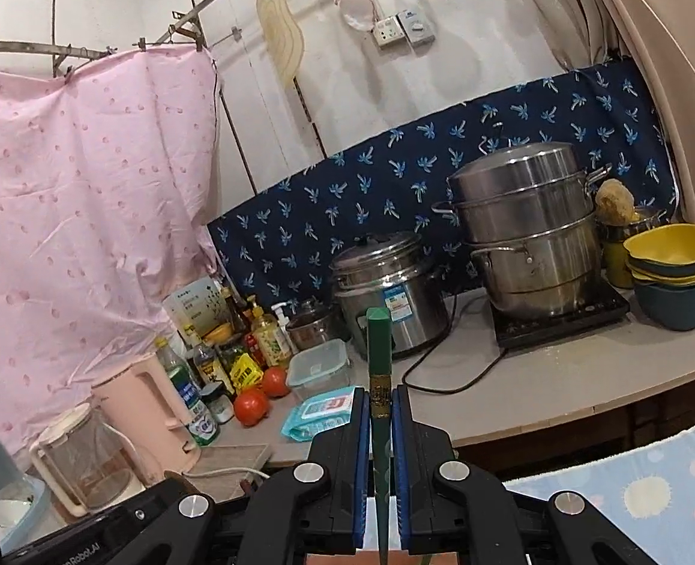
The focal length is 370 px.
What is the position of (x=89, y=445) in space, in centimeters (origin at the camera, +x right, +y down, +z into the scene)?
(-54.0, 31.7, 57.2)

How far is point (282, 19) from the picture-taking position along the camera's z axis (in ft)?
2.641

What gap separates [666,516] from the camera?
221mm

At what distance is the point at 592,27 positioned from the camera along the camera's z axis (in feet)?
2.205

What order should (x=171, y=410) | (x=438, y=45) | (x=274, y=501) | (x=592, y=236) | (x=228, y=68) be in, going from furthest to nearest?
(x=228, y=68) > (x=438, y=45) > (x=171, y=410) > (x=592, y=236) > (x=274, y=501)

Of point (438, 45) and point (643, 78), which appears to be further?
point (438, 45)

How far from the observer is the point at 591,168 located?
80.8 centimetres

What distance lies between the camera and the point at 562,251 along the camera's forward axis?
1.908 feet

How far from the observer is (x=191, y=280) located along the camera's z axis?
1.162 metres

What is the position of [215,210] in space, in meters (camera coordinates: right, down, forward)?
(-0.479, -0.263, 1.270)

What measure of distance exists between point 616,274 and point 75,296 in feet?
4.130

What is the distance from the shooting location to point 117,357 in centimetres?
79.1

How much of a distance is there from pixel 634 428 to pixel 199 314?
1197mm

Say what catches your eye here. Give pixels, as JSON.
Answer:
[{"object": "green chopstick", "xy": [378, 361]}]

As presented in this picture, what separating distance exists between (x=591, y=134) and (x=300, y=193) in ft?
2.796

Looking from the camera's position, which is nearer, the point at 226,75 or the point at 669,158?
the point at 669,158

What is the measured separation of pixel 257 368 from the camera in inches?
37.96

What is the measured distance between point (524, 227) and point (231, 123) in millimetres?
1061
